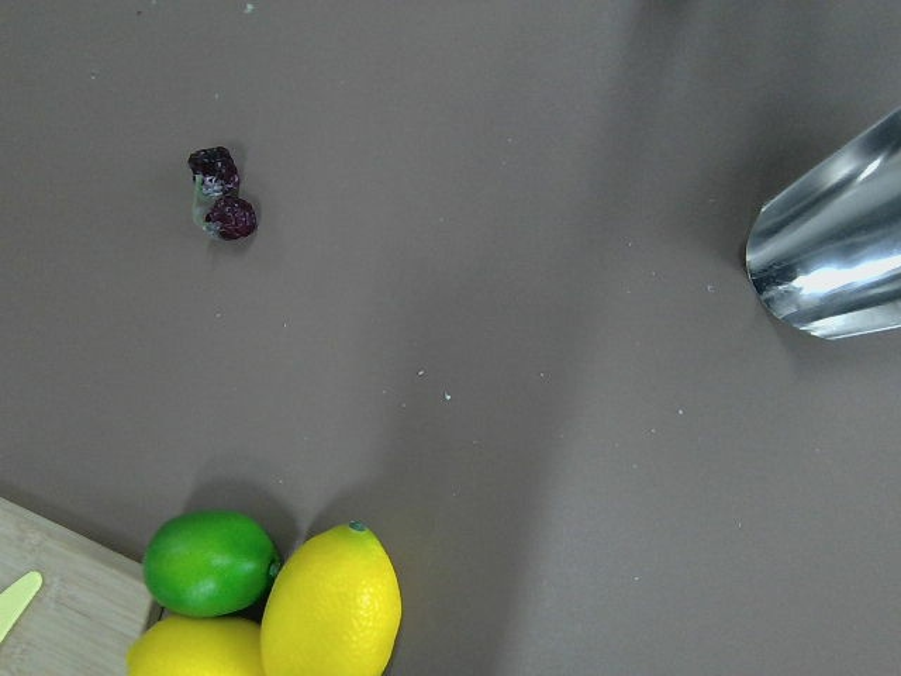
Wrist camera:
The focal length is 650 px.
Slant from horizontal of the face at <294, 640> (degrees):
13°
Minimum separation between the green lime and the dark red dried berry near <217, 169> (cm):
16.9 centimetres
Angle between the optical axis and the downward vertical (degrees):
12°
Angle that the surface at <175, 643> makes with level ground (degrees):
50°
